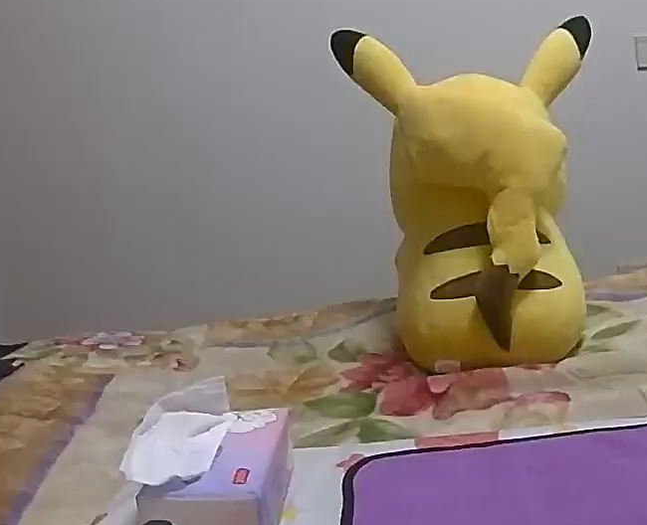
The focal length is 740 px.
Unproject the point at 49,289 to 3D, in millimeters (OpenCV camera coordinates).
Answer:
(-768, 59, 1972)

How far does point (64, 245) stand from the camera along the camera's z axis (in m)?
1.945

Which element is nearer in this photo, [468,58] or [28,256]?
[468,58]

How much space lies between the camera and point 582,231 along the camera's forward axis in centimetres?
186.0

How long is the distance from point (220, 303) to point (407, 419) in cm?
124.5

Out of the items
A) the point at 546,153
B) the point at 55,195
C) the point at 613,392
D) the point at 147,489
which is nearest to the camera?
the point at 147,489

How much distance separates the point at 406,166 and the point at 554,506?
0.495 metres

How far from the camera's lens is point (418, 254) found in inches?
35.69

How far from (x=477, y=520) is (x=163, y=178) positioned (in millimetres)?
1548

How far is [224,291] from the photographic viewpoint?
1.942 metres

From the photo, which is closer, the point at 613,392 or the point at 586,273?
the point at 613,392

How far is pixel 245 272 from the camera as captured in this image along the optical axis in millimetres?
1930

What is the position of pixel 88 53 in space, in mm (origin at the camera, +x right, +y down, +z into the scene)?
(-630, -560, 1844)

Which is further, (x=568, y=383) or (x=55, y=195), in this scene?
(x=55, y=195)

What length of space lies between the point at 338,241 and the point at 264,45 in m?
0.539

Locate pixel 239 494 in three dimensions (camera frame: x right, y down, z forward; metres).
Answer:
(-0.059, 0.155, 0.483)

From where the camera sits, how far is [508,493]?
0.527m

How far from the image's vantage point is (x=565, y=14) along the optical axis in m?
1.758

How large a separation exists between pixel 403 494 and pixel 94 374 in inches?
21.89

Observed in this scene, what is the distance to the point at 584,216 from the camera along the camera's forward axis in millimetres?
1853

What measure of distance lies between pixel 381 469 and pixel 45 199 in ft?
5.227

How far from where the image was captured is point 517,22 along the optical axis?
177.2 centimetres

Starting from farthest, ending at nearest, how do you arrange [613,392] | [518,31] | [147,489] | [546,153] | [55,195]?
[55,195] > [518,31] > [546,153] > [613,392] > [147,489]
